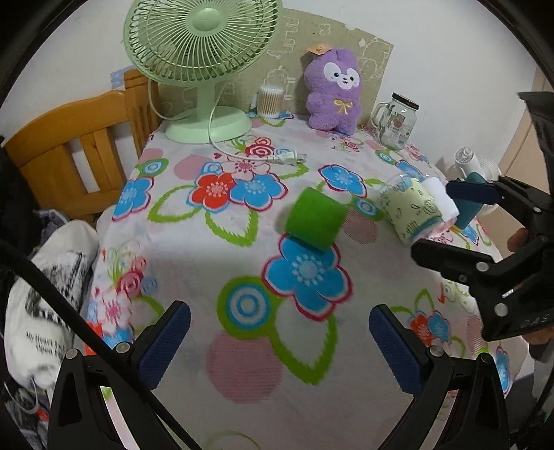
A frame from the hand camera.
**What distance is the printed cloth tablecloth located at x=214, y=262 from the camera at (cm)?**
18.9 centimeters from the camera.

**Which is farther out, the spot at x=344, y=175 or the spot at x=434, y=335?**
The spot at x=344, y=175, by depth.

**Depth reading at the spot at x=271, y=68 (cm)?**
Looks like 36.4 centimeters.

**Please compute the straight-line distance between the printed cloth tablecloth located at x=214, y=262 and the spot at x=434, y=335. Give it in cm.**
My estimate is 24.2 centimeters.

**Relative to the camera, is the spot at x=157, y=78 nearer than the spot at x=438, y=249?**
No.

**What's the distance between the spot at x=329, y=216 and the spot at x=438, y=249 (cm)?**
Straight line: 10.4 centimeters.

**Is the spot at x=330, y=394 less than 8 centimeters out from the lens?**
No.

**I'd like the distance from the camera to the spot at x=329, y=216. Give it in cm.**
Its depth is about 18.3 centimeters.

